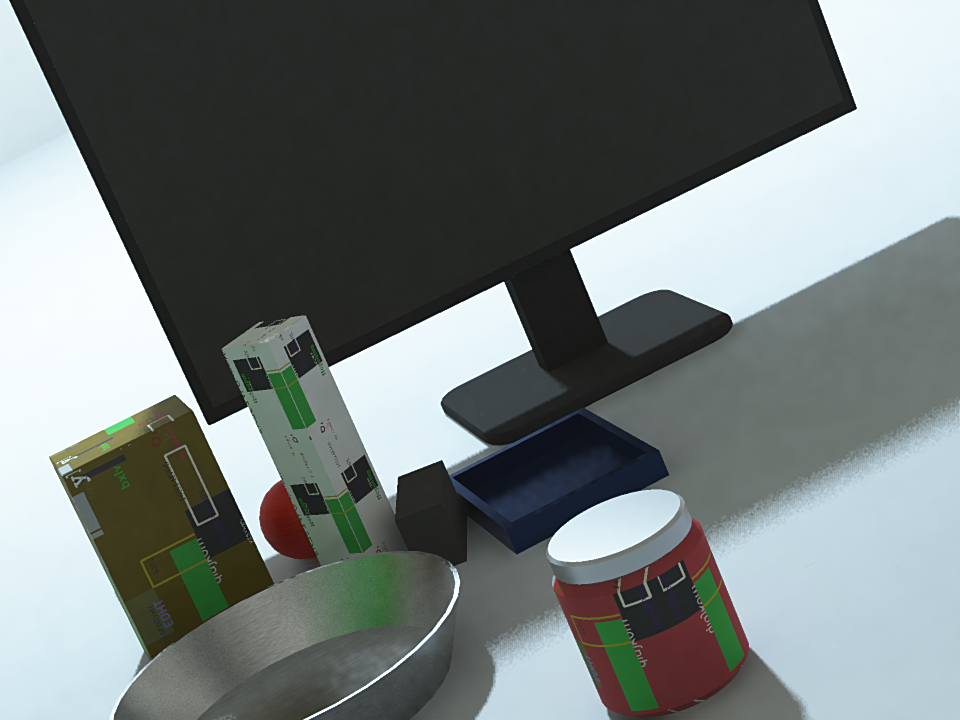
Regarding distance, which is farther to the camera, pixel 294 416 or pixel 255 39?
pixel 255 39

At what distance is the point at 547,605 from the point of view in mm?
1501

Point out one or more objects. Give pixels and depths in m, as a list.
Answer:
- jar (646, 604): 1.272 m
- box (313, 440): 1.598 m

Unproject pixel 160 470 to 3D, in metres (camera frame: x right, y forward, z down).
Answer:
(-0.221, 1.627, 0.076)

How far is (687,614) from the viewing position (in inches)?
50.37

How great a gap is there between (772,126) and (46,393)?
0.980 metres

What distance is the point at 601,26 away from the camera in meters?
1.853

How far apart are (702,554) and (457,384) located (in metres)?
0.732

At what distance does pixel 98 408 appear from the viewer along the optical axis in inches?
94.65

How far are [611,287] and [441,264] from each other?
0.919 feet

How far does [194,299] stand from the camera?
1.798 m

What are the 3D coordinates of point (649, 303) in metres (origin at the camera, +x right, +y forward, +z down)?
(0.141, 1.967, -0.047)

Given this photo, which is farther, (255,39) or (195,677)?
(255,39)

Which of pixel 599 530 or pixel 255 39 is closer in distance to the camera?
pixel 599 530

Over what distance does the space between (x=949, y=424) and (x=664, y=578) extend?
1.070 ft

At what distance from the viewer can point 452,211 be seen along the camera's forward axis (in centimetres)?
184.5

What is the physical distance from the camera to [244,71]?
5.831ft

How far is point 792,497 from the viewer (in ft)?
4.942
